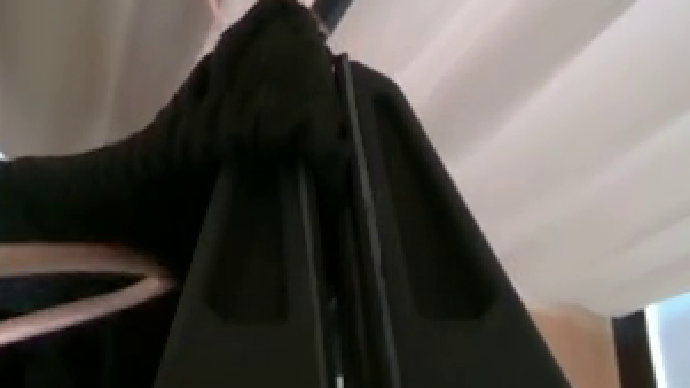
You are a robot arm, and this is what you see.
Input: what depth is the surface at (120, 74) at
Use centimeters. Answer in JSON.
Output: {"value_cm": 100.3}
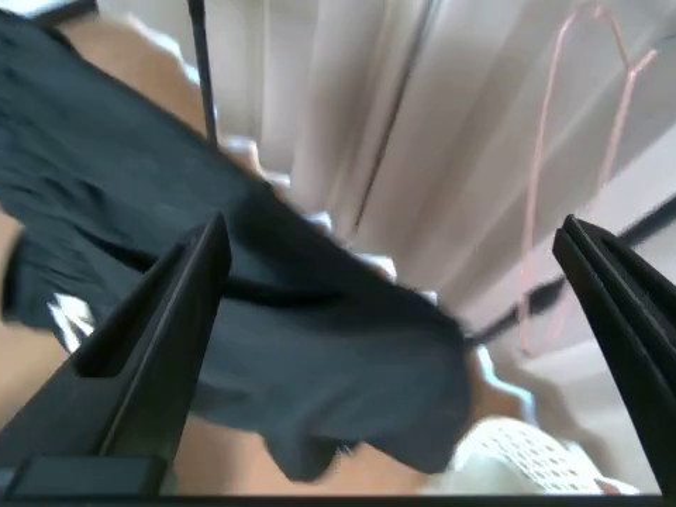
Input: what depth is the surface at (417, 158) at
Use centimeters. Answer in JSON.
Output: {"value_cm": 102.5}
